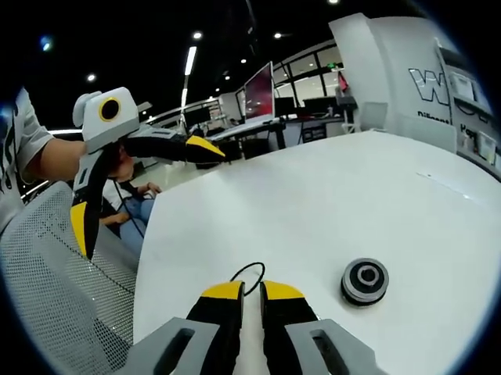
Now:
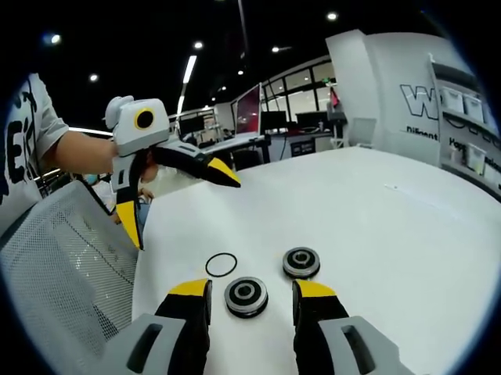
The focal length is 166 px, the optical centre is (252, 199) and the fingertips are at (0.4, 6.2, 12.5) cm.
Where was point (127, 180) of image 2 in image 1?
[87, 179]
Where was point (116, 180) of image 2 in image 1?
[78, 180]
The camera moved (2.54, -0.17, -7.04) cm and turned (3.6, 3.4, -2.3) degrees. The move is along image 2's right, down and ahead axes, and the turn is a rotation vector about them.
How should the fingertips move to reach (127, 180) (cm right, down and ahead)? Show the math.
In image 1: (87, 179)
Lens distortion: too large to triangulate
Depth by eye ≈ 14.3 cm
Right of the camera ≈ -13.6 cm
Down from the camera ≈ -2.0 cm
Offset = (right, down, depth) - fingertips = (-13.6, -2.0, 14.3) - (0.4, 6.2, 12.5) = (-14.0, -8.2, 1.8) cm
Would the fingertips close on that exact spot? no
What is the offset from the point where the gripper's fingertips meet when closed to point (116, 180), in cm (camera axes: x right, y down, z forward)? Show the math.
In image 1: (78, 180)
Lens distortion: too large to triangulate
Depth by eye ≈ 14.1 cm
Right of the camera ≈ -15.4 cm
Down from the camera ≈ -2.2 cm
Offset = (right, down, depth) - fingertips = (-15.4, -2.2, 14.1) - (0.4, 6.2, 12.5) = (-15.8, -8.4, 1.6) cm
Would the fingertips close on that exact spot? no
